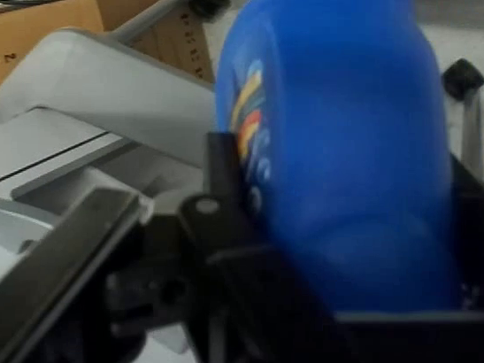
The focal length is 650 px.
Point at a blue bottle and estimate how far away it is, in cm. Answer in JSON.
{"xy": [329, 83], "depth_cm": 14.3}
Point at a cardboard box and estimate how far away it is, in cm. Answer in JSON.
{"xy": [3, 32], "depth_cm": 80.5}
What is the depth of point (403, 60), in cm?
14.7
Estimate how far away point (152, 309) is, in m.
0.117
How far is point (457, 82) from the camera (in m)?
0.958
